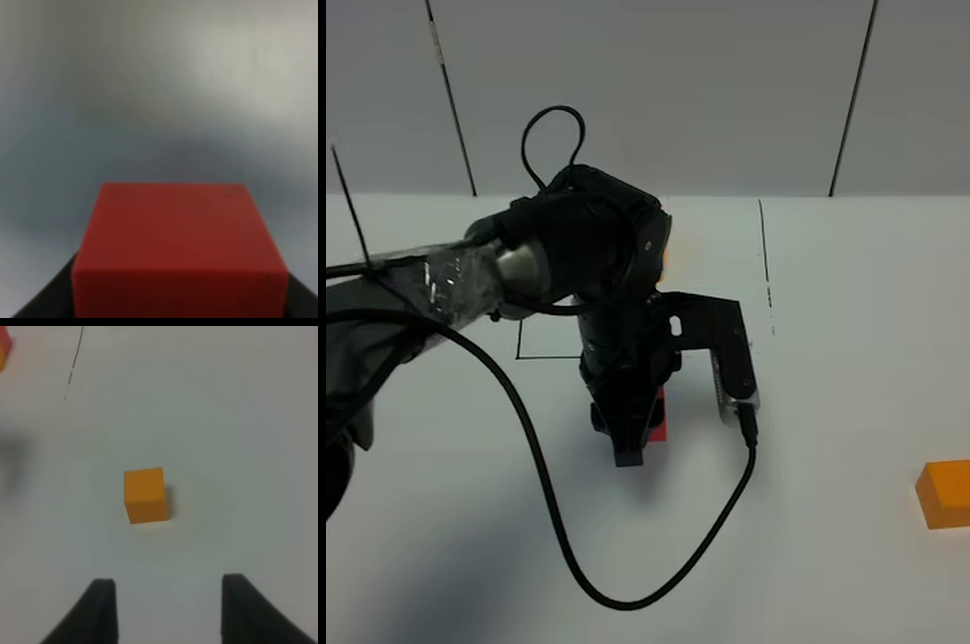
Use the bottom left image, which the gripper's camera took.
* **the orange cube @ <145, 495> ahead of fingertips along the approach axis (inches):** 10.3
